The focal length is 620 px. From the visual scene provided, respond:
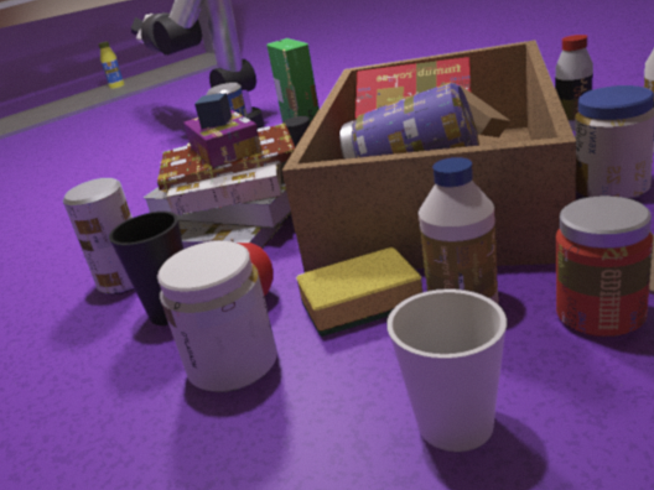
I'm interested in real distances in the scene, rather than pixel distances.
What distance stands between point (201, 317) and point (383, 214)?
8.90 inches

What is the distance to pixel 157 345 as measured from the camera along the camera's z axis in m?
0.592

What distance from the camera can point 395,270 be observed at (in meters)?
0.585

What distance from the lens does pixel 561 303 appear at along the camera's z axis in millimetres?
520

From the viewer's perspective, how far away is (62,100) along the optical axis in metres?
1.737

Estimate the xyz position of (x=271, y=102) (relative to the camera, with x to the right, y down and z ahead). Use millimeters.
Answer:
(-119, -304, 1318)

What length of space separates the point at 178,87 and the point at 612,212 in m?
1.358

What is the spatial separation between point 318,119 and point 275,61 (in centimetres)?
27.0

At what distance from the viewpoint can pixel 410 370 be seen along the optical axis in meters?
0.403

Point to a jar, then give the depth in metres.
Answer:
(614, 141), 0.661 metres

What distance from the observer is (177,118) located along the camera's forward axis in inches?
53.12

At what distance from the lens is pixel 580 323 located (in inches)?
20.06

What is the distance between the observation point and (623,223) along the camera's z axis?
1.546ft

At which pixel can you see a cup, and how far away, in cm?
(148, 255), 57.3 cm

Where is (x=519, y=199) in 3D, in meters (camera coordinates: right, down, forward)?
(0.172, -0.041, 0.587)

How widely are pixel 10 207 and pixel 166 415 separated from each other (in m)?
0.703

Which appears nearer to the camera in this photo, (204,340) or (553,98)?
(204,340)
